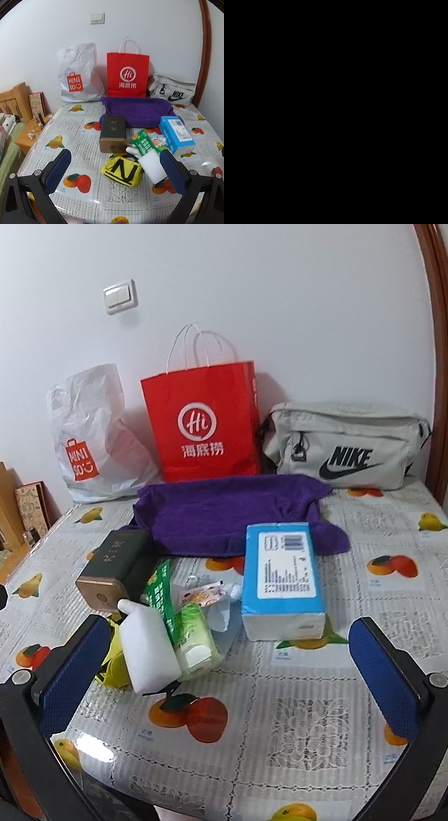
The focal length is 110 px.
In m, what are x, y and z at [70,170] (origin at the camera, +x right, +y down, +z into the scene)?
(-0.124, 0.167, 0.259)

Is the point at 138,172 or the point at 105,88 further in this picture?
the point at 105,88

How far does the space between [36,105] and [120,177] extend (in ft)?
2.880

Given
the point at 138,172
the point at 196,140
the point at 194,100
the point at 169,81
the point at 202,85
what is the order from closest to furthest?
the point at 138,172 < the point at 196,140 < the point at 169,81 < the point at 202,85 < the point at 194,100

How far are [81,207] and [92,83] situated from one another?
51.2 cm

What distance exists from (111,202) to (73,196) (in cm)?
9.9

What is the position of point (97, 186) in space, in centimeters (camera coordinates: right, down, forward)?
(-4.0, 19.0, 22.1)

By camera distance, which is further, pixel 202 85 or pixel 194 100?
pixel 194 100

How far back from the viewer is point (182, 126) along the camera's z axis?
1.114ft

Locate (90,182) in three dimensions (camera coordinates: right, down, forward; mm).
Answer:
(-58, 184, 231)

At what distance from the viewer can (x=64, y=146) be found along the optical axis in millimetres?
334

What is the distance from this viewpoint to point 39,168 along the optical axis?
9.57 inches

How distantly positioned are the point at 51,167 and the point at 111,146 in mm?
244

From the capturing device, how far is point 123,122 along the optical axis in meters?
0.354

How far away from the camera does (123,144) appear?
0.296 m

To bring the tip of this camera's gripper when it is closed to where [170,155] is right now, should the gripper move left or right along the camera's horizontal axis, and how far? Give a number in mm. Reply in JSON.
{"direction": "right", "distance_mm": 54}

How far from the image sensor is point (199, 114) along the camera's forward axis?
0.527 meters

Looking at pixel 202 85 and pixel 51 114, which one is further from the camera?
pixel 51 114

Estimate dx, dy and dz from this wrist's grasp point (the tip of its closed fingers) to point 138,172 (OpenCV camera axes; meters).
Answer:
(0.063, 0.108, 0.104)

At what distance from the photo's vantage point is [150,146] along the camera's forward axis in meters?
0.277

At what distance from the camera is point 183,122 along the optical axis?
1.459 ft

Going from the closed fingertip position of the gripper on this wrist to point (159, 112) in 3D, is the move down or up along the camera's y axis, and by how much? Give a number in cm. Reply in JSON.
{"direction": "up", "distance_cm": 4.4}

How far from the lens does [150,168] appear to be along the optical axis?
0.701ft

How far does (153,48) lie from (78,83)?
51.0 centimetres

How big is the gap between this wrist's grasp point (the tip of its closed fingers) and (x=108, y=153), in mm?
210

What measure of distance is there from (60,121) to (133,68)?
452 millimetres

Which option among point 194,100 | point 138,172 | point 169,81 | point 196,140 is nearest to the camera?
point 138,172
